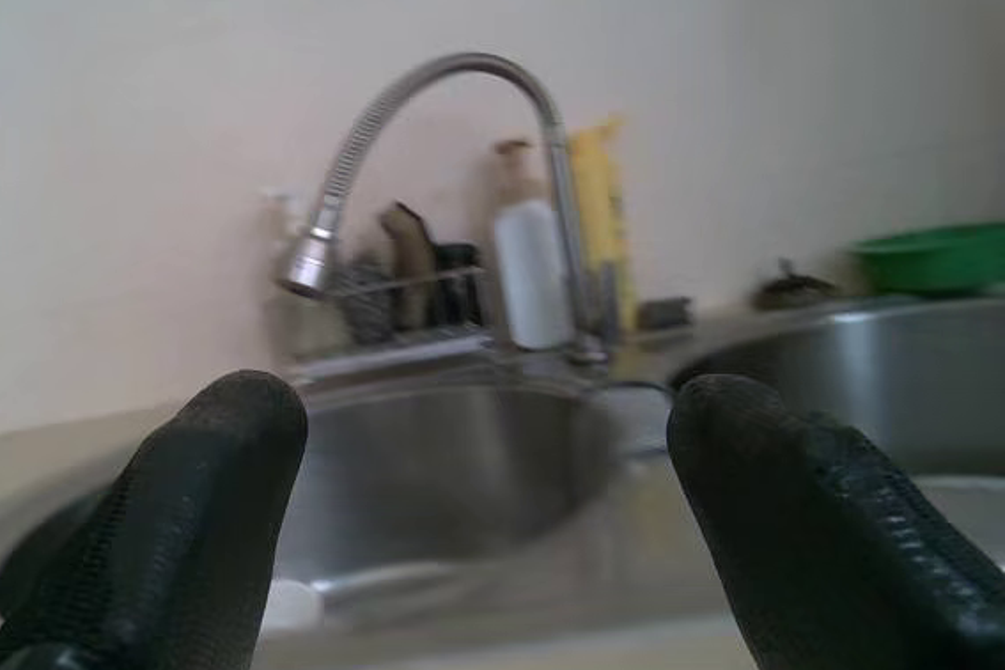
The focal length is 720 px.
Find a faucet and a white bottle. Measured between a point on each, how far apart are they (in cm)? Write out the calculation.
Faucet: at (305, 270), depth ≈ 44.6 cm
White bottle: at (527, 231), depth ≈ 62.3 cm
Gap across the image ≈ 16.4 cm
Depth gap = 62.3 − 44.6 = 17.7 cm
Total distance = √(gap across the image² + depth gap²) = √(16.4² + 17.7²) = 24.1 cm
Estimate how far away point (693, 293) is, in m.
0.690
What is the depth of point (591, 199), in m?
0.636
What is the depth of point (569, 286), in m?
0.582
